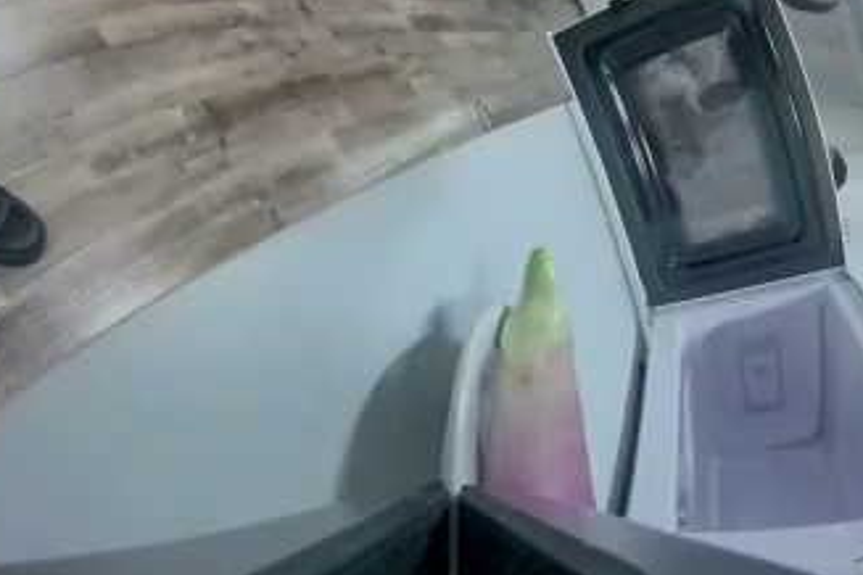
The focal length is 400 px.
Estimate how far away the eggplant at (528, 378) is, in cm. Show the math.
Actual size ≈ 3.2 cm
Edges: (484, 378), (576, 378)
Size in the image = 576 - 484 = 92 px
Distance from the camera = focal length · actual size / size in the image = 400 · 3.2 / 92 = 13.9 cm
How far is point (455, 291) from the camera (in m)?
0.18
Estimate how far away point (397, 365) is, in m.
0.14
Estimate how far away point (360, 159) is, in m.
1.28
